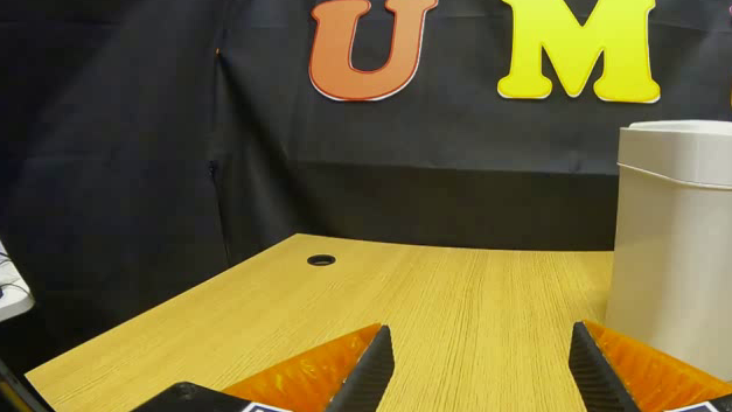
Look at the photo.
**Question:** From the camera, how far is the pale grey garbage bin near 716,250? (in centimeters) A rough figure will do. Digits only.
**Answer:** 17

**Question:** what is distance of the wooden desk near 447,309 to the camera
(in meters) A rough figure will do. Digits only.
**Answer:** 0.46

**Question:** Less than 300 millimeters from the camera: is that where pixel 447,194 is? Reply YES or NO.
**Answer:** NO

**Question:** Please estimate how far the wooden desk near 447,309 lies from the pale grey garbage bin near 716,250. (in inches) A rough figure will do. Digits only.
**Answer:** 13

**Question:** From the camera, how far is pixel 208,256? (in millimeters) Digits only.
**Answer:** 861

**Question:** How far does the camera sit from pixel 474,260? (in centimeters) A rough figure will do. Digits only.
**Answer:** 62

